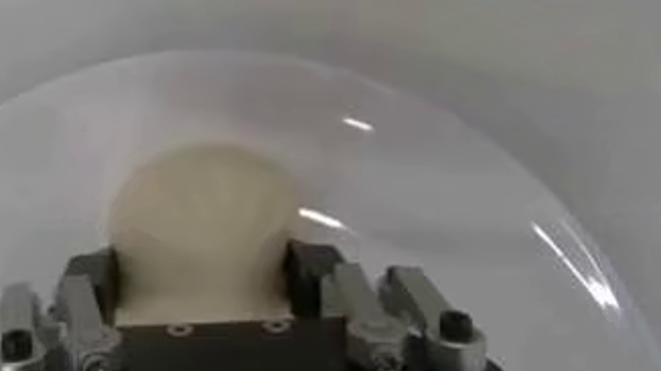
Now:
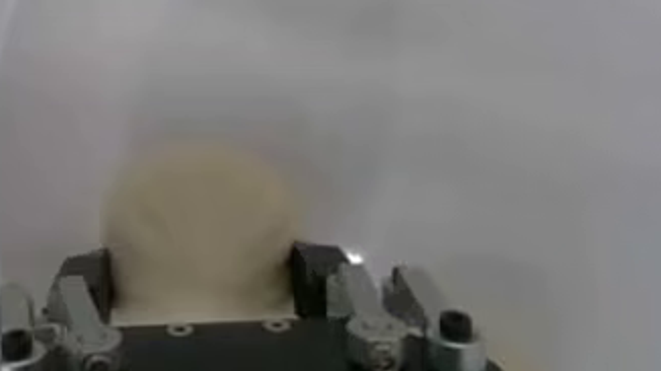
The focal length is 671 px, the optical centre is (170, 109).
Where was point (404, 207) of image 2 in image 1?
out of view
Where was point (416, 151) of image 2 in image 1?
out of view
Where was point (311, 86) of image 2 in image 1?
out of view
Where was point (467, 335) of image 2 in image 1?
on the gripper
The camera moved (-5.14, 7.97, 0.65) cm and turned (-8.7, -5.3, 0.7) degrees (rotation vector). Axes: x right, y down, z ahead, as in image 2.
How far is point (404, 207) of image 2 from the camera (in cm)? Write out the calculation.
Same point in image 1: out of view, so can't triangulate
Estimated depth ≈ 24.0 cm
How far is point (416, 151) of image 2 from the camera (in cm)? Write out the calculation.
Same point in image 1: out of view, so can't triangulate
Estimated depth ≈ 24.1 cm
